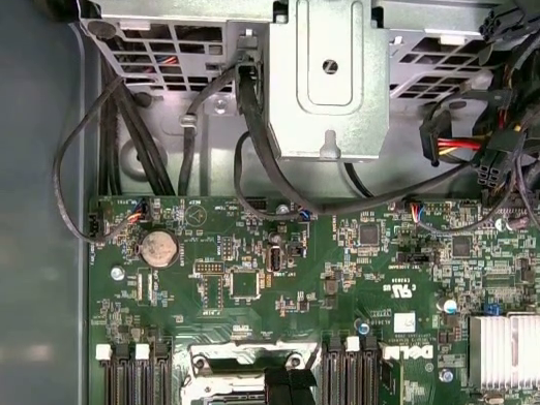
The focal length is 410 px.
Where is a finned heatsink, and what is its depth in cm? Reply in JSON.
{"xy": [509, 346], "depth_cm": 24.1}
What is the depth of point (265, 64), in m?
0.17
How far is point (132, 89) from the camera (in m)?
0.24
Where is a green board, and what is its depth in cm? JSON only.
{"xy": [373, 272], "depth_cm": 24.5}
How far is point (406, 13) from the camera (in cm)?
16.6
